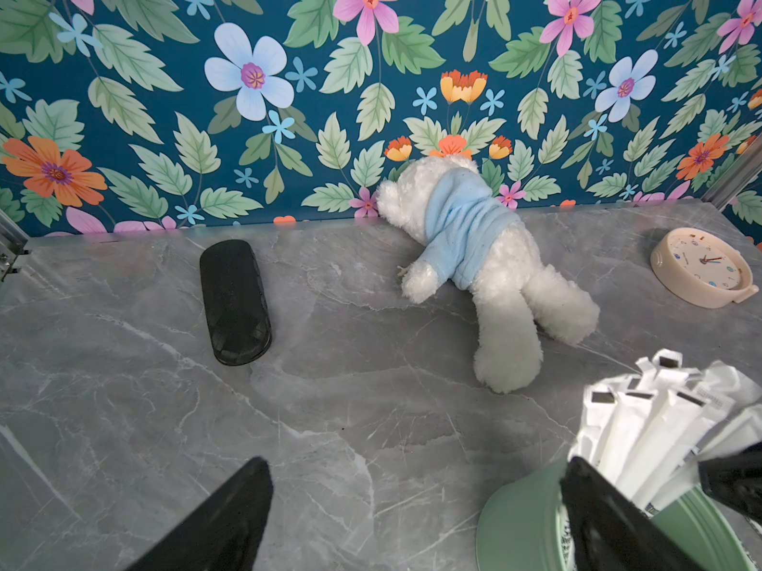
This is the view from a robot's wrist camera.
Find the true width of the blue shirt. -> A gripper closing on the blue shirt needs an opening of about 4 inches.
Distance, the blue shirt at (468, 219) to the black oblong case at (231, 279)? -> Measured in 3D, the distance from the blue shirt at (468, 219) to the black oblong case at (231, 279) is 11 inches.
